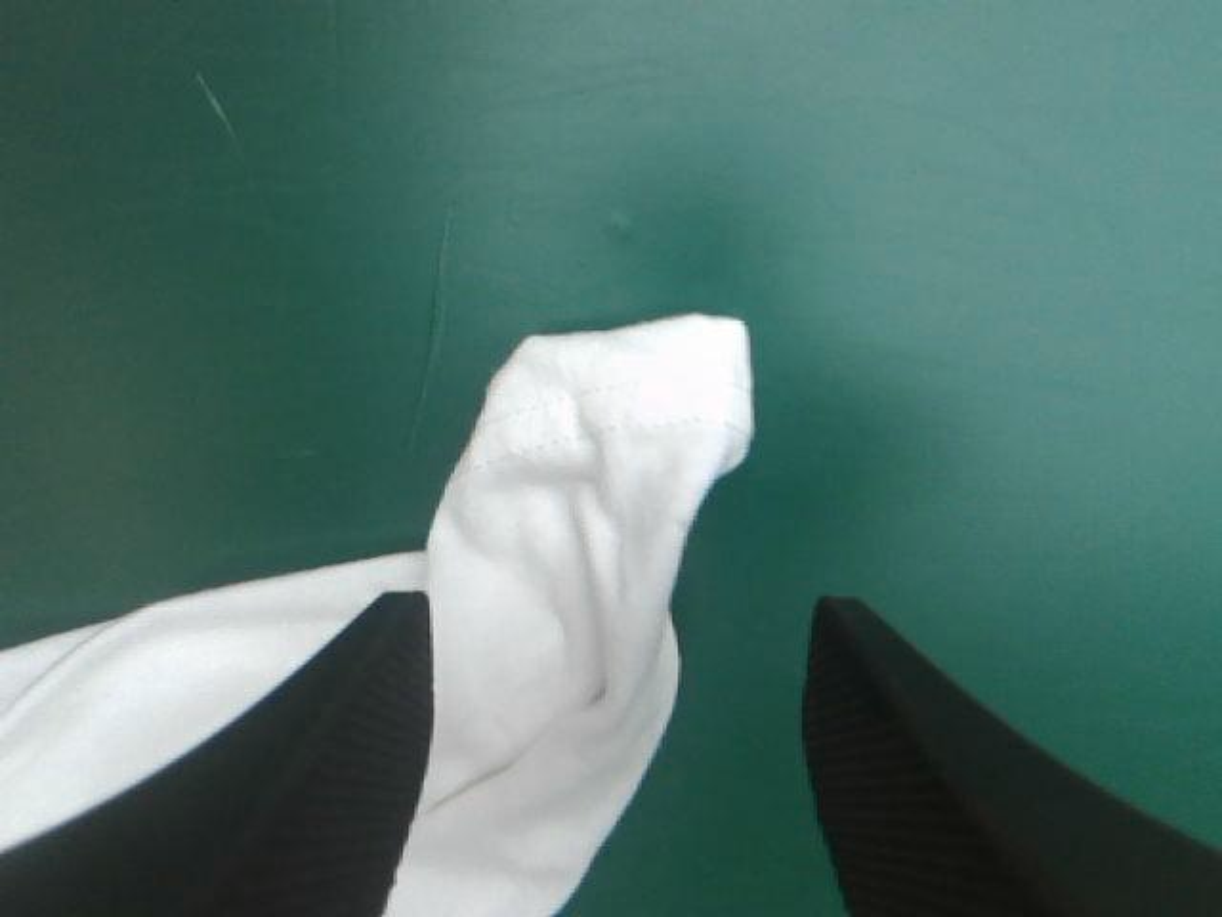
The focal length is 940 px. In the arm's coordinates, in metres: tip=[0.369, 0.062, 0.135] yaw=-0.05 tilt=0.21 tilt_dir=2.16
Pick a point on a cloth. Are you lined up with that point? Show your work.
Cloth: at (604, 434)
Spot straight below the gripper: (643, 565)
Error right in the picture ≈ -0.007 m
Error up in the picture ≈ 0.022 m
Picture right, in the arm's axes = (cos(yaw), sin(yaw)) = (cos(-0.05), sin(-0.05)) = (0.999, -0.050)
Picture up, in the arm's axes = (-sin(yaw), cos(yaw)) = (0.050, 0.999)
Move = error right × picture right + error up × picture up = -0.007 × (0.999, -0.050) + 0.022 × (0.050, 0.999) = (-0.006, 0.022) m
Goal = tip + move = (0.369, 0.062) + (-0.006, 0.022) = (0.363, 0.084) m
Length of the move = √((-0.006)² + 0.022²) = 0.023 m
Lined up (within 0.02 m)? 0.023 ≥ 0.02, so no
